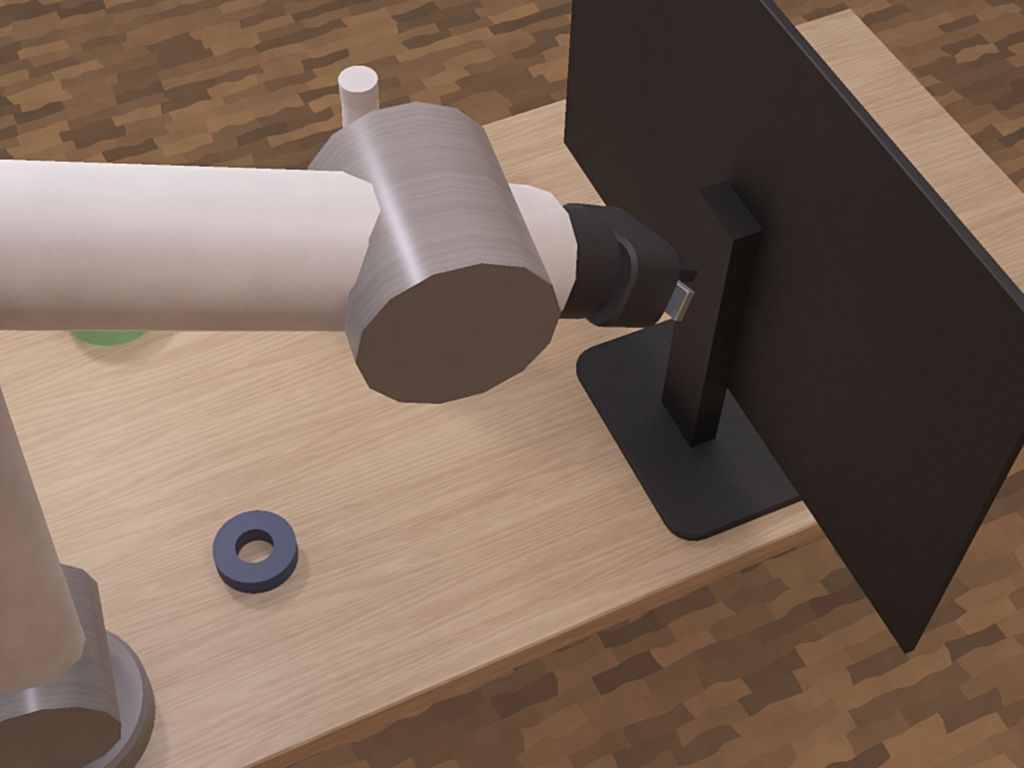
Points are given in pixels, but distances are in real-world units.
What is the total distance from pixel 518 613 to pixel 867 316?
1.292 ft

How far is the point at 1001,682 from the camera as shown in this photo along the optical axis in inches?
75.79

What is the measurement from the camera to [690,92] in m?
1.10

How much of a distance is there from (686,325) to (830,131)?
288 millimetres

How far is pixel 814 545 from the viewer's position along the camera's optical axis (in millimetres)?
2045

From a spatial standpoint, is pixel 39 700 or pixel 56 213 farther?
pixel 39 700

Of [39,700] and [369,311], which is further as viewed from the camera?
[39,700]

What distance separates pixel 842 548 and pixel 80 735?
1.896ft

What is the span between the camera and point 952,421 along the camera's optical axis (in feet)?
2.98

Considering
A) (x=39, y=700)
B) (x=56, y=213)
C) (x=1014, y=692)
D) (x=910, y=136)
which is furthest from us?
(x=1014, y=692)

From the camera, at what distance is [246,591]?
1187 millimetres

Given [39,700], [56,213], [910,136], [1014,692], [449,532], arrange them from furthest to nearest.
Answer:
[1014,692], [910,136], [449,532], [39,700], [56,213]

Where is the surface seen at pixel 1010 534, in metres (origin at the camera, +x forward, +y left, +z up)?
(2.061, -0.708, -0.214)

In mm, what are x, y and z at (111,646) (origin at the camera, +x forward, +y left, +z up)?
(1121, 310, -203)

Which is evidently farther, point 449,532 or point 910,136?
point 910,136

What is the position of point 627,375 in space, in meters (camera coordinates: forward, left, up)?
(1.317, -0.105, 0.008)

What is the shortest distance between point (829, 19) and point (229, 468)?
0.86 meters

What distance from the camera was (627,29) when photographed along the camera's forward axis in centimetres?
116.9

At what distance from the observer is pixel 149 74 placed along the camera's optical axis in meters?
2.60

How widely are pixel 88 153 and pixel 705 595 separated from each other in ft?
4.26

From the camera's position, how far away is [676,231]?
47.68 inches

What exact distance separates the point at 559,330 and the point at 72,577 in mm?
512

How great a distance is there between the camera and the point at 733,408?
1.30 metres
